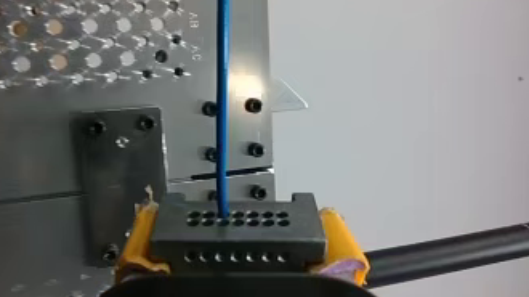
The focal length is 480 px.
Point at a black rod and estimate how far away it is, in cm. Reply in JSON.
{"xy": [467, 249], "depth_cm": 42.7}
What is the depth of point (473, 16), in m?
0.382
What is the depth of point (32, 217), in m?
0.295
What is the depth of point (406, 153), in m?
0.396
